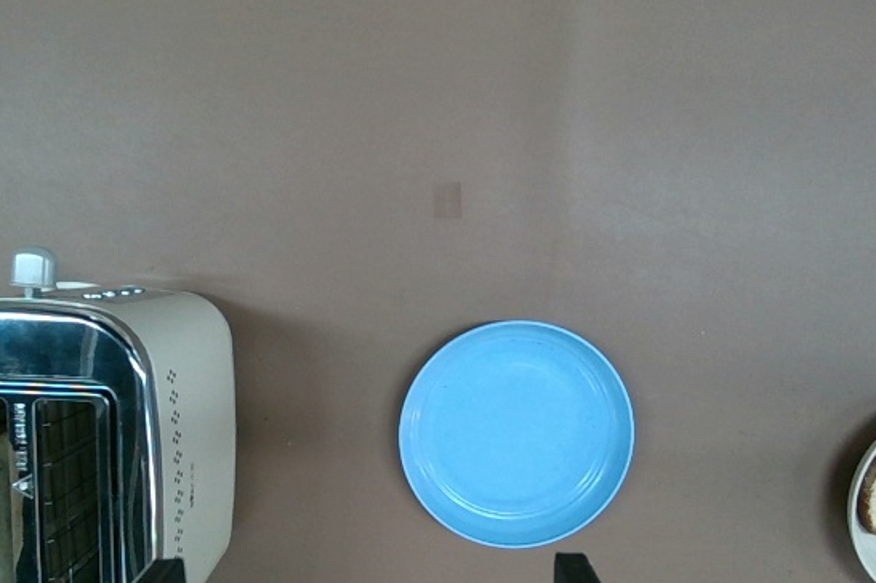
> With the blue plate at (516, 436) as the goal, is the required motion of the toaster to the left or to the right in the image?
right
> Please say whether the blue plate at (516, 436) is too wide for gripper fingers that open to 20in.
no
> Measured from the camera, is the toaster farther or closer than the blue plate at (516, 436)?
closer
